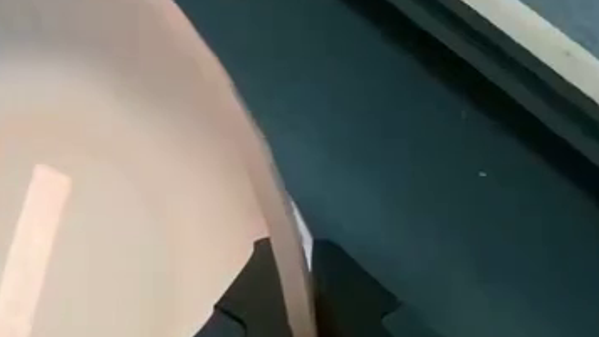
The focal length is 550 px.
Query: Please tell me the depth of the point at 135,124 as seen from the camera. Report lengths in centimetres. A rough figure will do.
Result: around 14 centimetres
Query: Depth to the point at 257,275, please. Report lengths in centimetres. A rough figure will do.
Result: around 9 centimetres
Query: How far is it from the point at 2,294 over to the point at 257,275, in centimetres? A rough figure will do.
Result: around 10 centimetres
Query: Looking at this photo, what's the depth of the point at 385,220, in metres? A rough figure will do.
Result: around 0.22 metres
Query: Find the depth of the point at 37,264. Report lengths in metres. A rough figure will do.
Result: around 0.15 metres
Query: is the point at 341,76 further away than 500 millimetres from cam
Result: no
